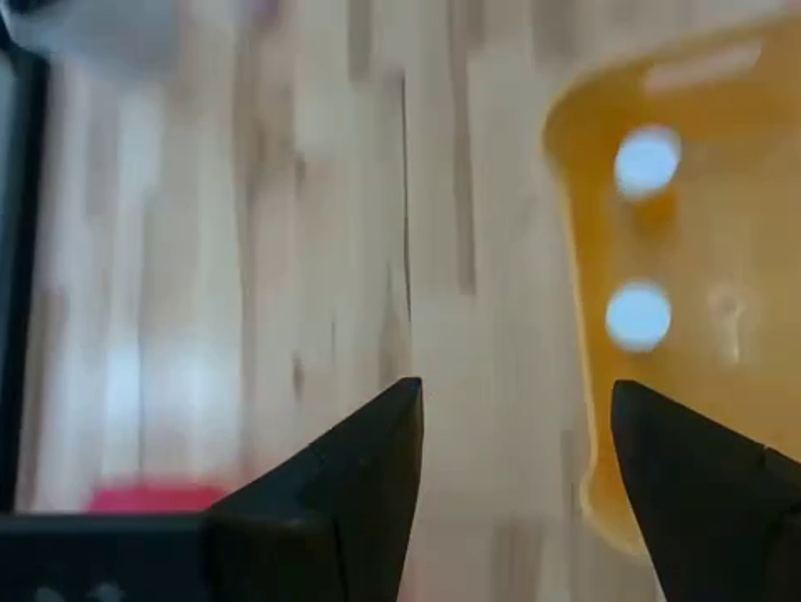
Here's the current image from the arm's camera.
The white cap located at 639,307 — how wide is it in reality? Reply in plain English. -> The span of the white cap located at 639,307 from edge to edge is 2.5 centimetres.
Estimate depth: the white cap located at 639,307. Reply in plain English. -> The distance from the camera to the white cap located at 639,307 is 22.6 centimetres.
